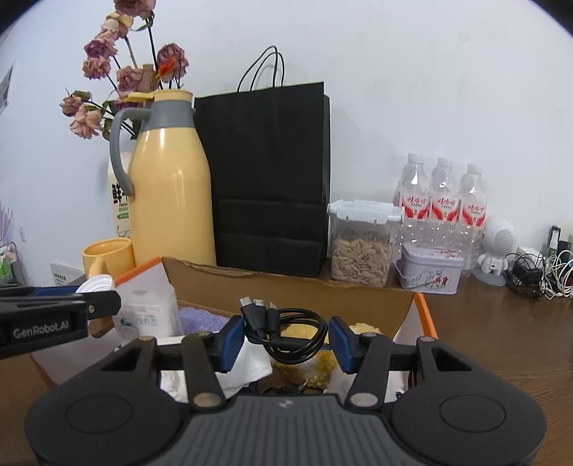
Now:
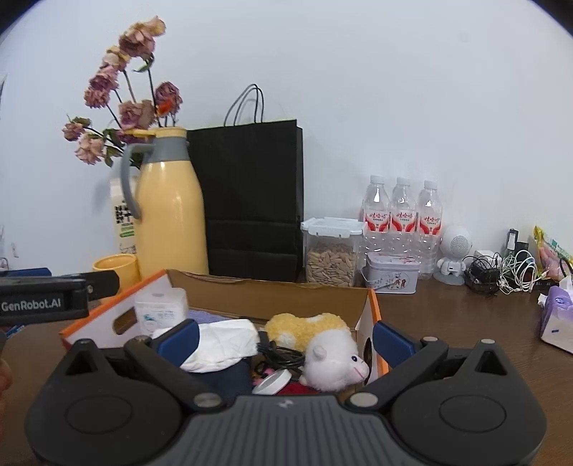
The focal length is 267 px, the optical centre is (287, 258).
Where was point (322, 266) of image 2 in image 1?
[352, 257]
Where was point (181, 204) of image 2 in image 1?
[183, 180]
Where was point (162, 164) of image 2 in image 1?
[161, 131]
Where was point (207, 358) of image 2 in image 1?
hidden
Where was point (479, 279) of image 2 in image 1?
[521, 280]
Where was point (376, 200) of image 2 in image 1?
[414, 182]
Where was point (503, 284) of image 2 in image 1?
[545, 287]
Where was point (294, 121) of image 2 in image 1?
[321, 84]
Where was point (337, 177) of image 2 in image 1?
[369, 154]
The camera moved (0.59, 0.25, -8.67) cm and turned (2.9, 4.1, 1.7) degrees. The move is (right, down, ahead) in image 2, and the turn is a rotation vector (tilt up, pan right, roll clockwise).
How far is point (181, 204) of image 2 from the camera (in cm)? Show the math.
Same point in image 1: (183, 180)
Lens distortion: too large to triangulate
Estimated depth ~ 42.4 cm
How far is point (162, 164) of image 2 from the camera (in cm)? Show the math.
Same point in image 1: (161, 131)
Lens distortion: too large to triangulate
Estimated depth ~ 40.1 cm
